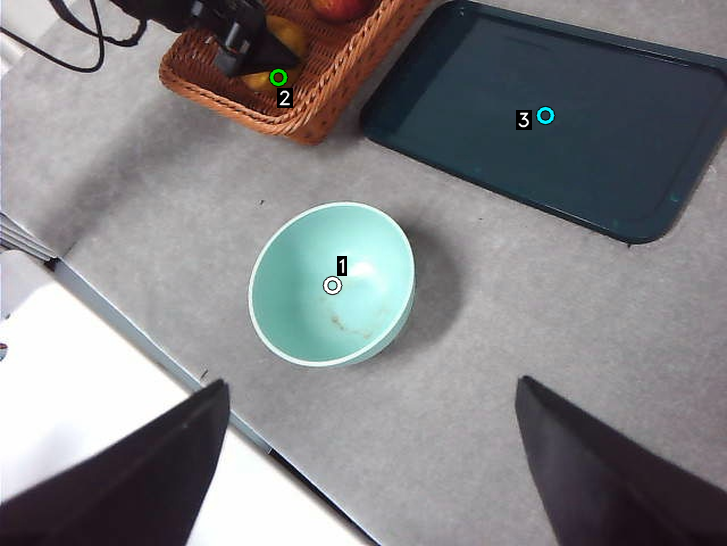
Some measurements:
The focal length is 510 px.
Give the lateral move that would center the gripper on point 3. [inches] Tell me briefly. Estimate: 5.4 inches to the right.
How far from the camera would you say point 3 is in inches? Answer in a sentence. It's about 16.0 inches away.
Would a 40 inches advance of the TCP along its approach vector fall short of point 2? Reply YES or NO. NO
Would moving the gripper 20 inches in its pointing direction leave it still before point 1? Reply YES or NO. NO
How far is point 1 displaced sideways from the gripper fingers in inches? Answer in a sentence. My estimate is 1.3 inches to the left.
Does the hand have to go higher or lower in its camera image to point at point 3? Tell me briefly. Up, in the camera frame.
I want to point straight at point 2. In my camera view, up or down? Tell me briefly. Should be up.
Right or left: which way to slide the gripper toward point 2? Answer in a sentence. That's left.
